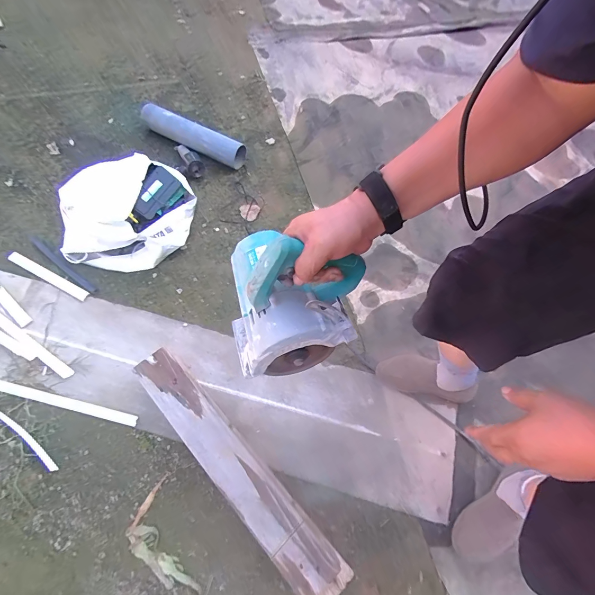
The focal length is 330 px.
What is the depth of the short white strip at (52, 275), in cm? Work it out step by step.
Endpoints: (9, 254), (86, 297)
Real span: about 26.0 cm
Span in pixels = sqrt((86 - 9)^2 + (297 - 254)^2) = 88 px
Depth = focal length * real span / span in pixels = 330 * 26.0 / 88 = 97.5 cm
